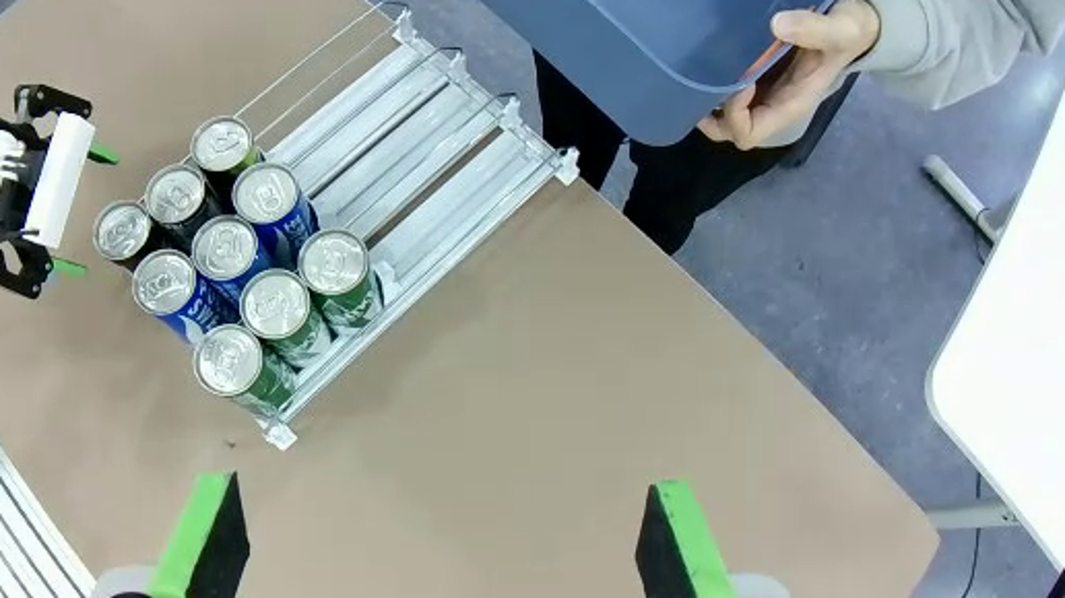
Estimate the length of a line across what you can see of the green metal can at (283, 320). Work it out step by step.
Physical size ≈ 4.3 cm
Opposite edges: (266, 338), (308, 296)
Size in the image = √((308 - 266)² + (338 - 296)²) = 59 px
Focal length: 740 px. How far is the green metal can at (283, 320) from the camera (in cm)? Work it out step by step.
Distance from the camera = focal length · physical size / size in the image = 740 · 4.3 / 59 = 53.9 cm
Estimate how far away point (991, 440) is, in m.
0.619
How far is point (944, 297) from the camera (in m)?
1.575
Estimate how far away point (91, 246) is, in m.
0.698
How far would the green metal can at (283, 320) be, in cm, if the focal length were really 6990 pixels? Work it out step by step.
Distance from the camera = focal length · physical size / size in the image = 6990 · 4.3 / 59 = 509.4 cm
